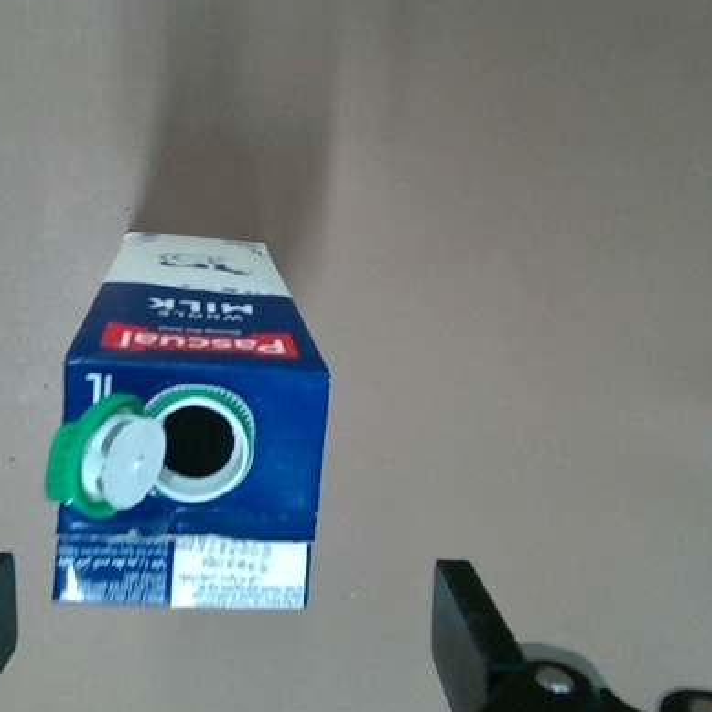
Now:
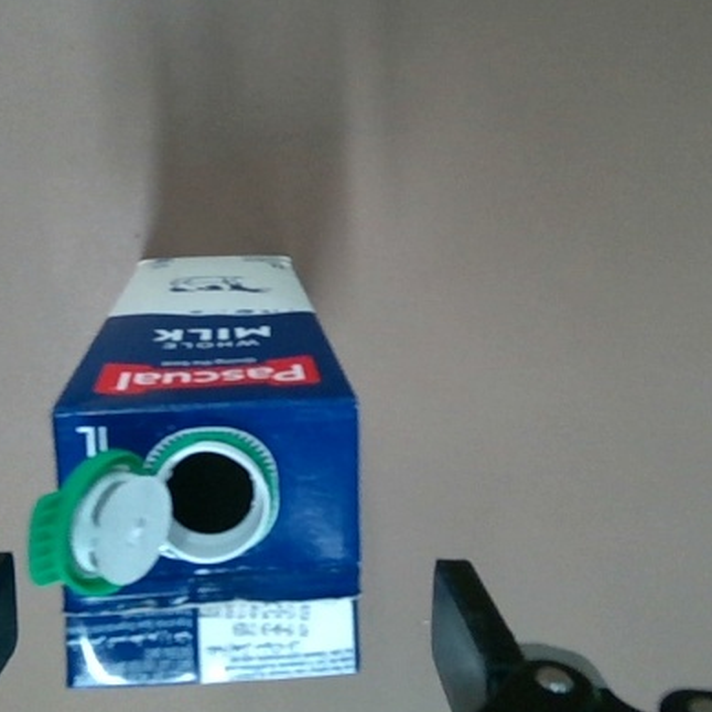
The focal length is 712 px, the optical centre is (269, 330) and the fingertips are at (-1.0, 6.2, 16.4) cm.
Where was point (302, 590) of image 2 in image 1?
[266, 532]
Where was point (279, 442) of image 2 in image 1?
[259, 404]
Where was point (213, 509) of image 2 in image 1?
[197, 456]
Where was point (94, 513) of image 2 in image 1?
[103, 444]
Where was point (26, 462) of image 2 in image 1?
out of view
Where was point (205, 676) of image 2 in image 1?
[175, 600]
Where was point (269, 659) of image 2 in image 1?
[232, 590]
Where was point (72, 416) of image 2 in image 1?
[81, 364]
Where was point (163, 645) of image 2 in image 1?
[141, 570]
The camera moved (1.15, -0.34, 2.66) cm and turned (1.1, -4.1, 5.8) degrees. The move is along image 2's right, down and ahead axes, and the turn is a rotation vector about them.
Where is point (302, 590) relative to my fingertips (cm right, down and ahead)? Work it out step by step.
Match in image 1: (266, 532)
Lens distortion: small
Corrected for the turn = (266, 532) rotated by (-1.1, 4.1, -5.8) degrees = (338, 544)
Shift in y = 544 - 590 = -46 px
Pixels from centre = 544 - 330 = 214 px
Depth = (focal length * move down - pixels from centre * move ahead) / shift = (712 * (-0.34) - 214 * 2.66) / (-46) = (-242.08 - 569.24) / (-46) = -811.32 / (-46) = 17.6 cm
Right of the camera = (x - centre x) * depth / focal length = (302 - 269) * 17.6 / 712 = 0.8 cm
Down from the camera = (y - centre y) * depth / focal length = (590 - 330) * 17.6 / 712 = 6.4 cm
From the fingertips = (right, down, depth) - fingertips = (0.8, 6.4, 17.6) - (-1.0, 6.2, 16.4) = (1.8, 0.2, 1.2) cm
Is that point where the fingertips would close? maybe
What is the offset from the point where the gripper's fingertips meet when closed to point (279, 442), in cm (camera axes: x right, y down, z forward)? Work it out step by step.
Match in image 1: (259, 404)
Lens distortion: small
Corrected for the turn = (259, 404) rotated by (-1.1, 4.1, -5.8) degrees = (318, 416)
Shift in x = 318 - 279 = 39 px
Pixels from centre = 318 - 269 = 49 px
Depth = (focal length * move right - pixels from centre * move ahead) / shift = (712 * 1.15 - 49 * 2.66) / 39 = (818.8 - 130.34) / 39 = 688.46 / 39 = 17.7 cm
Right of the camera = (x - centre x) * depth / focal length = (279 - 269) * 17.7 / 712 = 0.2 cm
Down from the camera = (y - centre y) * depth / focal length = (442 - 330) * 17.7 / 712 = 2.8 cm
From the fingertips = (right, down, depth) - fingertips = (0.2, 2.8, 17.7) - (-1.0, 6.2, 16.4) = (1.2, -3.4, 1.3) cm
Is that point where the fingertips would close? no
